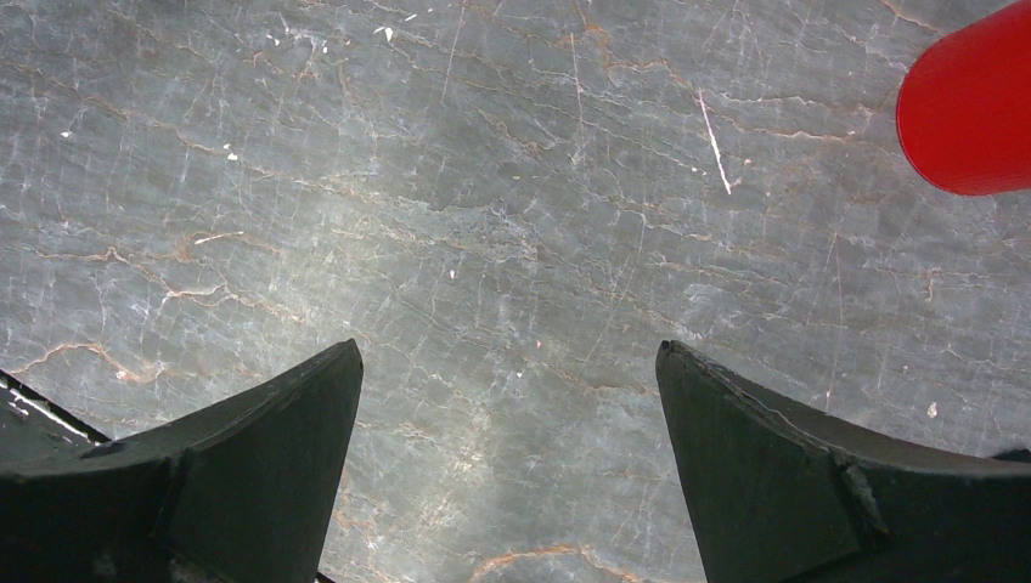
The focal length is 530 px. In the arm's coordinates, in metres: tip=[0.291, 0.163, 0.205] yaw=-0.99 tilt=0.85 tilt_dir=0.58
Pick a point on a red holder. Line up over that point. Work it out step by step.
Red holder: at (964, 94)
Spot straight below the gripper: (512, 306)
Gap right in the picture ≈ 0.249 m
Gap up in the picture ≈ 0.120 m
Picture right, in the arm's axes = (cos(yaw), sin(yaw)) = (cos(-0.99), sin(-0.99)) = (0.549, -0.836)
Picture up, in the arm's axes = (-sin(yaw), cos(yaw)) = (0.836, 0.549)
Move = gap right · picture right + gap up · picture up = 0.249 · (0.549, -0.836) + 0.120 · (0.836, 0.549) = (0.237, -0.142) m
New position = tip + move = (0.291, 0.163) + (0.237, -0.142) = (0.528, 0.021) m
Distance to move = √(0.237² + (-0.142)²) = 0.276 m
Already lined up (within 0.02 m)? 0.276 ≥ 0.02, so no
